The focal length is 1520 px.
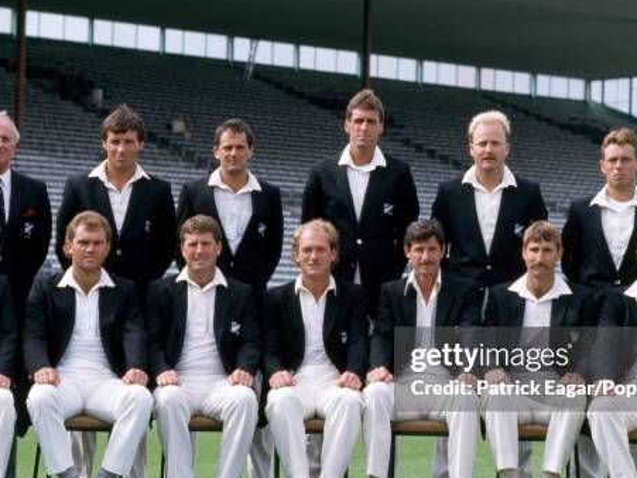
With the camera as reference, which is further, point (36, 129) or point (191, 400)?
point (36, 129)

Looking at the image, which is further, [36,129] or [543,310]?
[36,129]

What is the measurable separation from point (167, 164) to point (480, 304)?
22439 millimetres

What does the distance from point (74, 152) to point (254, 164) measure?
390cm

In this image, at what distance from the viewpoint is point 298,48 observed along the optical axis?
38.6 meters

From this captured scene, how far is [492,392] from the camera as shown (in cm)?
712

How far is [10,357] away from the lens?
7.28m

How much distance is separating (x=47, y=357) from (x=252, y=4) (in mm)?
23821

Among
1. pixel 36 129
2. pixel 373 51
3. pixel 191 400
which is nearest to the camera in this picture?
pixel 191 400

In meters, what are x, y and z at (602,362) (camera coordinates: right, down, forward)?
(1.35, 0.59, 7.22)

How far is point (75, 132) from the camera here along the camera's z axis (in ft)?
98.6

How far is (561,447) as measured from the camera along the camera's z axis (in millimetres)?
7011

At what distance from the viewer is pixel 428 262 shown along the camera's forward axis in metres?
7.37

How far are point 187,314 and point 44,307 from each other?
0.70 meters

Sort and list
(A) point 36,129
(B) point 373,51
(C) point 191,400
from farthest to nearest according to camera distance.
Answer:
(B) point 373,51
(A) point 36,129
(C) point 191,400

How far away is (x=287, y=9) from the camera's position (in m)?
30.8

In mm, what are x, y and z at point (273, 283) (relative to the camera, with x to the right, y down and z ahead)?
(-767, 756, 25803)

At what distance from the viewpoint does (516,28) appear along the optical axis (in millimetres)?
32706

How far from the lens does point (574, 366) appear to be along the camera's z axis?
731cm

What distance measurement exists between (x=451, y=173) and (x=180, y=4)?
7.31 meters

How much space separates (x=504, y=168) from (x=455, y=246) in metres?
0.47

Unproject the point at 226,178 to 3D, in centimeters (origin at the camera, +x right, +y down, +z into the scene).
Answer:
(-47, -31, 782)

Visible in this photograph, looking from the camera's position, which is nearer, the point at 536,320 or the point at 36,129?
the point at 536,320
